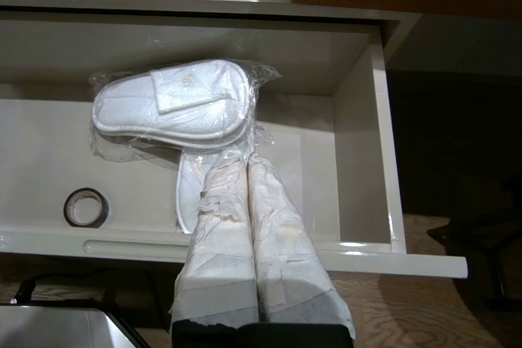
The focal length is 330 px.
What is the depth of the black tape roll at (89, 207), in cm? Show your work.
Physical span ≈ 6.4 cm
Endpoints: (63, 207), (108, 207)
Apparent span = 108 − 63 = 45 px
Depth = focal length × physical span ÷ apparent span = 330 × 6.4 ÷ 45 = 46.9 cm
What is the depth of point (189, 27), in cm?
42.5
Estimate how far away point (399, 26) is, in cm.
39.3
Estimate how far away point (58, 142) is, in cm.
50.0
